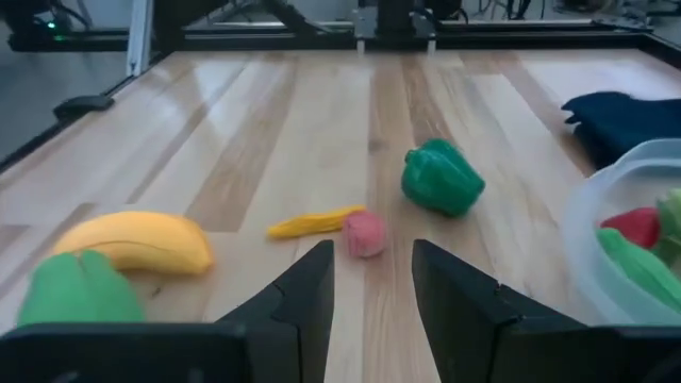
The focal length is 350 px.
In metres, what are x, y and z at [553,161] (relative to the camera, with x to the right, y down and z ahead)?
(0.182, -0.028, 0.295)

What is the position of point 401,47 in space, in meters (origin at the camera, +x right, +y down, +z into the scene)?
(0.091, -0.224, 0.527)

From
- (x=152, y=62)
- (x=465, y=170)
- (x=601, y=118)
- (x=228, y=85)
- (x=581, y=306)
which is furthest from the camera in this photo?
(x=152, y=62)

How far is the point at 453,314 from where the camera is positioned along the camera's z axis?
0.075m

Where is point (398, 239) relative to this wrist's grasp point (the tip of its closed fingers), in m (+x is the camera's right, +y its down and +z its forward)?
(0.027, 0.012, 0.120)

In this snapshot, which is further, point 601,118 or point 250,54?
point 250,54

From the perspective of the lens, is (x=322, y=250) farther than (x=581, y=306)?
No

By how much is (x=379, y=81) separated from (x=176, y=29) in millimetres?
353

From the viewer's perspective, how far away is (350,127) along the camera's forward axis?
351 millimetres

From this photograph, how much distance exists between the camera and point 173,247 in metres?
0.197

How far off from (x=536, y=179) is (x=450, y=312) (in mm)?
243

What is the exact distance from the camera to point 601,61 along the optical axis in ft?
1.589

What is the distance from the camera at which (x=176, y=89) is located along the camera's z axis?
0.440 m

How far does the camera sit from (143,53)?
494mm

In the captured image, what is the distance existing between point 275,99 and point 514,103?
10.70 inches

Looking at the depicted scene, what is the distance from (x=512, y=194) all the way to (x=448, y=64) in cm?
28.9

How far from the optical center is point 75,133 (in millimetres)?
354

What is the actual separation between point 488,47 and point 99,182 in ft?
1.782

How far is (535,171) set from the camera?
285 millimetres

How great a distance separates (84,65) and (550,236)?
64.5 cm

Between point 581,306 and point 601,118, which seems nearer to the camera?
point 581,306

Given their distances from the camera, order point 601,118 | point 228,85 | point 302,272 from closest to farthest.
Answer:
point 302,272, point 601,118, point 228,85

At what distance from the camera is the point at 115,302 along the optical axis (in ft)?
0.513

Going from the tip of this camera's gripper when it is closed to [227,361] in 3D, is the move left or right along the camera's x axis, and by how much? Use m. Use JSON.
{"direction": "left", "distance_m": 0.023}

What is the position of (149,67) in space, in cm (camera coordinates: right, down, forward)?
(-28.1, -18.5, 50.1)

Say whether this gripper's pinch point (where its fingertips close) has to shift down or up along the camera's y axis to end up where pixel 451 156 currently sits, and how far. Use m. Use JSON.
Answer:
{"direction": "up", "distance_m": 0.043}

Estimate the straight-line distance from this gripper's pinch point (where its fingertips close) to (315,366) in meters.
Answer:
0.043
